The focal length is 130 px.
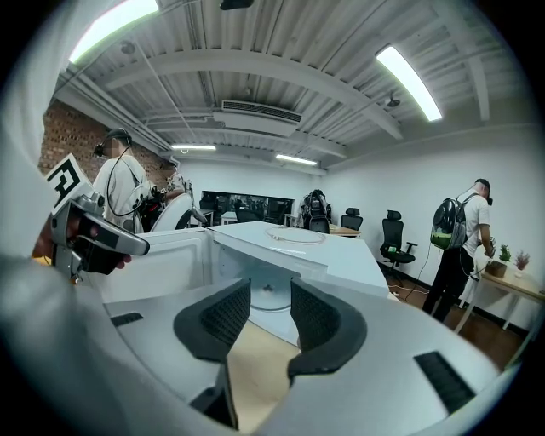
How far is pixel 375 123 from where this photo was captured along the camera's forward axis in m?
1.839

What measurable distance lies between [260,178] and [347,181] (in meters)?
2.707

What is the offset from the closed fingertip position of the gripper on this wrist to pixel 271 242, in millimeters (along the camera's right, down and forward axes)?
(7, 11, 194)

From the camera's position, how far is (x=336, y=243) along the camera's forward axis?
32.9 centimetres

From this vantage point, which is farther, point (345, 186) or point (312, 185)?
point (312, 185)

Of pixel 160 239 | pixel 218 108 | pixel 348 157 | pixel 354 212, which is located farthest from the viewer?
pixel 348 157

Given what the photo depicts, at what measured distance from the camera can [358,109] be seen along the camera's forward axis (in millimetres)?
1408

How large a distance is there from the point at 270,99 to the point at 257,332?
2864mm

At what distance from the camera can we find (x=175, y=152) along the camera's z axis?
10.570 feet

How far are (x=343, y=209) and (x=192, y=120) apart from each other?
166.32 inches

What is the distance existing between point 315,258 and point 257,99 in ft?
8.992

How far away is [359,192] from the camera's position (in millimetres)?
2786

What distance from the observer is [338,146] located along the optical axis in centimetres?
306.3

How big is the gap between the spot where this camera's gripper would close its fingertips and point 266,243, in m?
0.184

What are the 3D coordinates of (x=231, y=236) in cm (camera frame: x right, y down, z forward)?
(-10.4, 5.5, 32.6)

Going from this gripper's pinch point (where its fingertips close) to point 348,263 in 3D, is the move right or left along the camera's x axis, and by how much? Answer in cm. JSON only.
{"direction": "right", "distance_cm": 14.9}

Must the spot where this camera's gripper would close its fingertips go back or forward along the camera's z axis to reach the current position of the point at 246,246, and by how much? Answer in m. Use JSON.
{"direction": "forward", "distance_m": 0.192}

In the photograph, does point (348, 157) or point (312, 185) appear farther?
point (312, 185)

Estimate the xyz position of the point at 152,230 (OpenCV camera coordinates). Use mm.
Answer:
(-608, 78, 520)

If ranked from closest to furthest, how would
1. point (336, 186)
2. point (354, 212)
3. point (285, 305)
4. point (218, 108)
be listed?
point (285, 305) → point (218, 108) → point (354, 212) → point (336, 186)

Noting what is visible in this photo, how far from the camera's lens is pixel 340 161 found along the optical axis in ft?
10.972

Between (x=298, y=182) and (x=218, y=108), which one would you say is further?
(x=298, y=182)

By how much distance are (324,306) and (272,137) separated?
3292 mm

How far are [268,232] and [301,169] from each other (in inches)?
166.13

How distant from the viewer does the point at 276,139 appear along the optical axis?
2.807m

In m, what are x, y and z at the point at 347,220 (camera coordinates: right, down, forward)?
(1.708, 0.131, 2.644)

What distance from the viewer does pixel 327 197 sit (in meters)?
3.999
